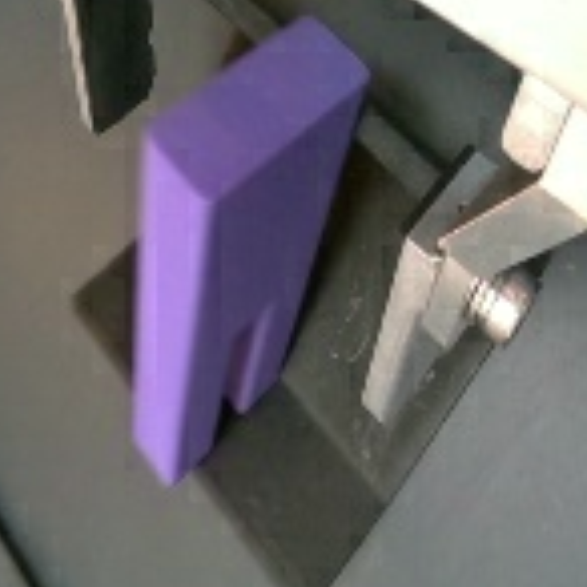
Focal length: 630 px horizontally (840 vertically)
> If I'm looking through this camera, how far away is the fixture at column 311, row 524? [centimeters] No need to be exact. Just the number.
20
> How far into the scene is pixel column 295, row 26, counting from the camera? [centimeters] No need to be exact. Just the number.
15
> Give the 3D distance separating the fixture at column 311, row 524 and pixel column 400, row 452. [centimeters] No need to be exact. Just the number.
3
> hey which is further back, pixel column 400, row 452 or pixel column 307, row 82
pixel column 400, row 452
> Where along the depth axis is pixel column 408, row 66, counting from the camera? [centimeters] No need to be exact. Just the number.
21
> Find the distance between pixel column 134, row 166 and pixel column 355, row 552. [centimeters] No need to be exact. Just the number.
14
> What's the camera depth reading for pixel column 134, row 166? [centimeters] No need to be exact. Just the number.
26
